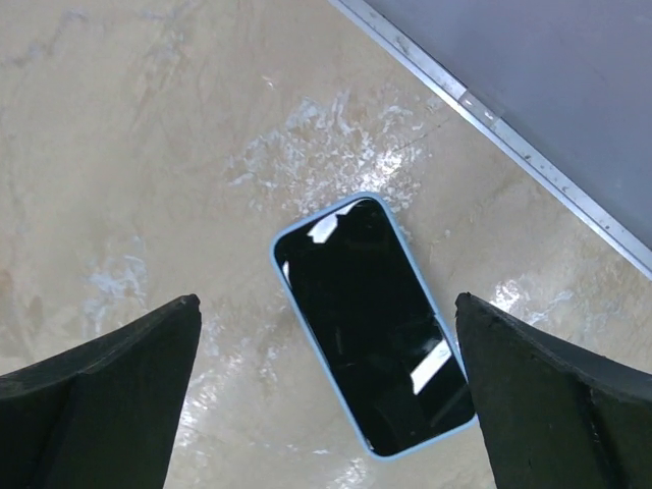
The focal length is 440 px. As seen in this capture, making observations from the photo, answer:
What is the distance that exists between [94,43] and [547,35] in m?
0.259

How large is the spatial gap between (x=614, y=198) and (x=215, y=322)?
24.5 cm

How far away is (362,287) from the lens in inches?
10.05

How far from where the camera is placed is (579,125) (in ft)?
0.716

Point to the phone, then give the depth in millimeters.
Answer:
(373,326), 255 millimeters

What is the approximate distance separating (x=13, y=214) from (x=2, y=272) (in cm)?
3.9

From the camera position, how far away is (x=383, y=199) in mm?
265

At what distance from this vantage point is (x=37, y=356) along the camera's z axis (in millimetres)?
290

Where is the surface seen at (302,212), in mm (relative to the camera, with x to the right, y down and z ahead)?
(-15, -19, 270)

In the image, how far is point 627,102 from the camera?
187mm

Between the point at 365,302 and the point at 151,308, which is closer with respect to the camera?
the point at 365,302

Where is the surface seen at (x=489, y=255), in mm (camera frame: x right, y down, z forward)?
(97, 6, 260)

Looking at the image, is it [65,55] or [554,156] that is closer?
[554,156]

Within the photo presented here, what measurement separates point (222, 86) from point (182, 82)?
0.025 metres

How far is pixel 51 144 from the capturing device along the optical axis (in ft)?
0.929

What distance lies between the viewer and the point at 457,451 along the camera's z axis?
26.7 centimetres

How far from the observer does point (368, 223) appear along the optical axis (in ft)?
0.832

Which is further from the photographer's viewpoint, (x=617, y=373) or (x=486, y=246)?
(x=486, y=246)
